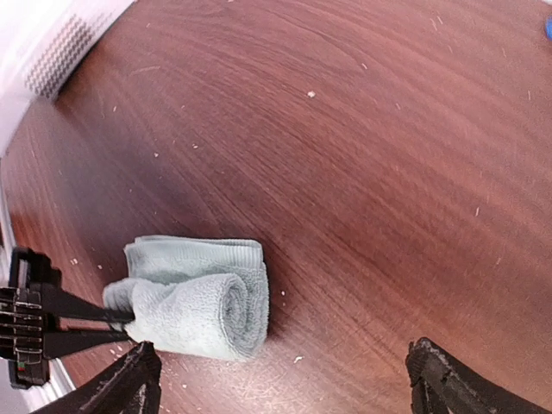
the towel at pixel (196, 293) sideways distance from gripper = 53 mm left
the towel at pixel (196, 293) offset from fingertips along pointing direction = 71 mm
